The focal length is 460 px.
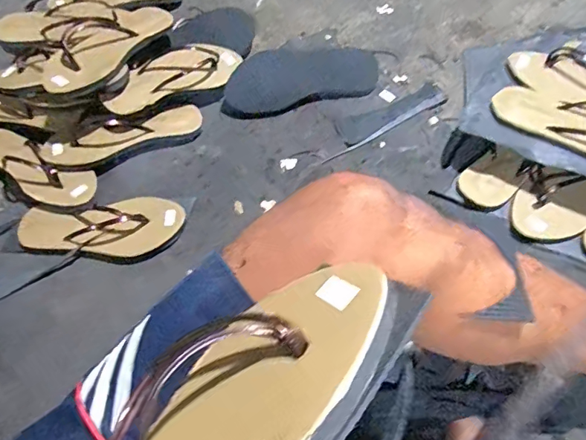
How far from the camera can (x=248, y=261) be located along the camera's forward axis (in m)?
0.313

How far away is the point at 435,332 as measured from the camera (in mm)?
369

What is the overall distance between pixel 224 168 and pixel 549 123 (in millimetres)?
471

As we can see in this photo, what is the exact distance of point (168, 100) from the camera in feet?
2.393

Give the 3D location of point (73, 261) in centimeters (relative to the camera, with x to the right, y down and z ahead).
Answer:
(-31.0, 5.9, 65.3)

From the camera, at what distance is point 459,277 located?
0.361 meters

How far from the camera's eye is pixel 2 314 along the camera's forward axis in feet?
2.074

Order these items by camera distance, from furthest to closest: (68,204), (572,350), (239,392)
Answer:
1. (68,204)
2. (572,350)
3. (239,392)

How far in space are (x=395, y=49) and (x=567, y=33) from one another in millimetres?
282

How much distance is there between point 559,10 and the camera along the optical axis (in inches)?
31.86

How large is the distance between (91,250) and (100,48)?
301 mm

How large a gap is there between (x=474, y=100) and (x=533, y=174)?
132mm

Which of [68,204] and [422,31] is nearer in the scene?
[68,204]

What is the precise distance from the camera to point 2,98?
749mm

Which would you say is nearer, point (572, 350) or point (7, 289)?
point (572, 350)

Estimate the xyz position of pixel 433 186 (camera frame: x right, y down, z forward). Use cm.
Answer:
(20.6, -4.8, 67.4)

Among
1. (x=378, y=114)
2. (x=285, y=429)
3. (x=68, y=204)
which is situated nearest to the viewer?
(x=285, y=429)

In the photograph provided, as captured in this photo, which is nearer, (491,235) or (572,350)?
(572,350)

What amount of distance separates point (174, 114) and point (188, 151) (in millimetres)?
64

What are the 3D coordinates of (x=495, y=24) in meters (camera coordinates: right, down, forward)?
(0.360, -0.347, 0.822)

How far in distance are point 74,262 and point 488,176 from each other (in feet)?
1.976

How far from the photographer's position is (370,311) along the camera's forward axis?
0.662 ft

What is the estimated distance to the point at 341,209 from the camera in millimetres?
308
